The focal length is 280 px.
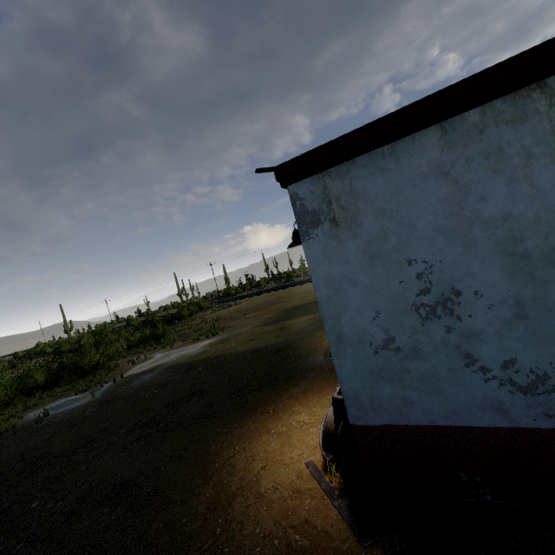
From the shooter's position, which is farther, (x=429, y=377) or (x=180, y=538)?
(x=180, y=538)

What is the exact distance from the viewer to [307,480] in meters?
4.04

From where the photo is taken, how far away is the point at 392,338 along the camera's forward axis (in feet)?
10.6

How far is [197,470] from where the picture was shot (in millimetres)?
5090

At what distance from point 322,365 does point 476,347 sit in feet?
18.8

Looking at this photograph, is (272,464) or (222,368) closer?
(272,464)

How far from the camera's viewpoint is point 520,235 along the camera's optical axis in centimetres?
259

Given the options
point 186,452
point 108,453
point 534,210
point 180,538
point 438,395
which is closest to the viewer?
point 534,210

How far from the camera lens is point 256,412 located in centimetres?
667

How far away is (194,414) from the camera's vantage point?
770 cm

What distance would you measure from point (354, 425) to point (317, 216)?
2.72 metres

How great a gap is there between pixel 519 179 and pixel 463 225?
1.86 ft

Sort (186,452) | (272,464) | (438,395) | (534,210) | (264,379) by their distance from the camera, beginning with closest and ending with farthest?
(534,210)
(438,395)
(272,464)
(186,452)
(264,379)

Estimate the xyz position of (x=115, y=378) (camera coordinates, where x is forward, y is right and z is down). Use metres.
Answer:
(15.07, -8.78, 5.49)

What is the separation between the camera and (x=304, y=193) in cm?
342

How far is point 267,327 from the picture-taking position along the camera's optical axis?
56.6ft

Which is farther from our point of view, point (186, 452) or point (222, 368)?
point (222, 368)

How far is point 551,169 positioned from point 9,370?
58.8 m

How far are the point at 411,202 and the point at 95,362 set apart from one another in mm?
21198

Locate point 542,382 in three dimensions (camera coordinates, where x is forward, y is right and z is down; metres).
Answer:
(2.69, 2.56, 1.02)

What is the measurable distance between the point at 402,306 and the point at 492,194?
53.9 inches

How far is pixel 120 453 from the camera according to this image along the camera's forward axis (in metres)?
6.75

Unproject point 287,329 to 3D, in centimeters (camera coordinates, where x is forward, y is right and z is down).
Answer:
(1516, 54, 287)
